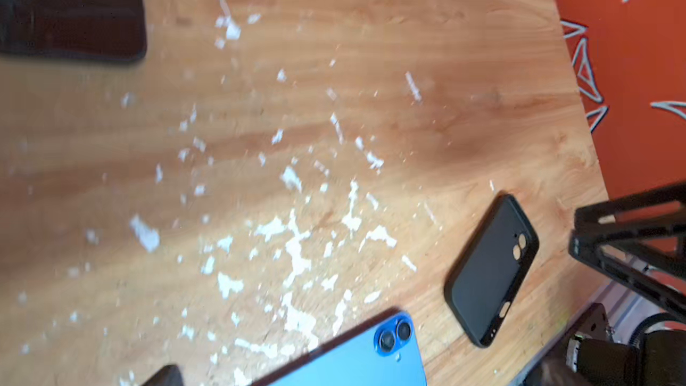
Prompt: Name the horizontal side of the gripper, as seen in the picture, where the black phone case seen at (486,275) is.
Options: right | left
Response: right

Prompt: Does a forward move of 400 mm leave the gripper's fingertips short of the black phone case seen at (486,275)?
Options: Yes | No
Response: No

